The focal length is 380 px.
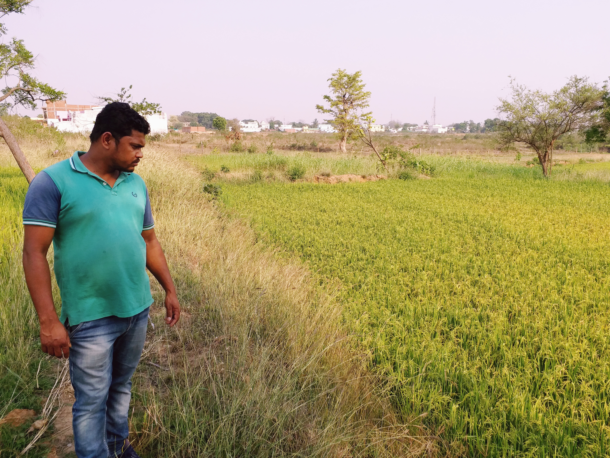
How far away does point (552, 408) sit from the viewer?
2.61 m

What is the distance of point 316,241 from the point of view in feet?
21.8

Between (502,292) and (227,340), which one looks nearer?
(227,340)

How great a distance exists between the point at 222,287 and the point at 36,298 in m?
2.43

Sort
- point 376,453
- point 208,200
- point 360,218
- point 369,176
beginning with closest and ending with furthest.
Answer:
point 376,453
point 360,218
point 208,200
point 369,176

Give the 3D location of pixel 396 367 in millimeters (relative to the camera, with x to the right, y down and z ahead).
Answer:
(759, 1156, 3178)

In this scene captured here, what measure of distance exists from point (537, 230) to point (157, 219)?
7102 millimetres

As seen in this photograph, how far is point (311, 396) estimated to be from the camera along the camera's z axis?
8.64 ft

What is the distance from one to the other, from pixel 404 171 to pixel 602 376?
14.2 metres

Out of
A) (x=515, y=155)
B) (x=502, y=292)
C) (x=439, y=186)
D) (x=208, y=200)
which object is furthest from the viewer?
(x=515, y=155)

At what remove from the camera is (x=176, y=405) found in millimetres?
2381

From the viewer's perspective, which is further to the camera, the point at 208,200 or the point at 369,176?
the point at 369,176

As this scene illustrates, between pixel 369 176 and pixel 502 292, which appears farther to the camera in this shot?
pixel 369 176

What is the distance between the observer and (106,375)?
1.81 m

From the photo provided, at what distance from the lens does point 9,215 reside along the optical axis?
20.0 feet

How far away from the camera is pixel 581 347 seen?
129 inches

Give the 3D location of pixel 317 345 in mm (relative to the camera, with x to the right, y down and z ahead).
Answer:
(104, 954, 3125)

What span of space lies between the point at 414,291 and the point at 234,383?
2682mm

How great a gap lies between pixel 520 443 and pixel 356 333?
151 centimetres

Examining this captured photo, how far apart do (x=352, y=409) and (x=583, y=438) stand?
4.64 feet

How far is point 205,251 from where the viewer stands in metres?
5.70

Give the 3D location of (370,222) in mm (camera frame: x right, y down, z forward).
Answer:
(1386, -130, 8062)

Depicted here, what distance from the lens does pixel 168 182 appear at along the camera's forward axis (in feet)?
30.9
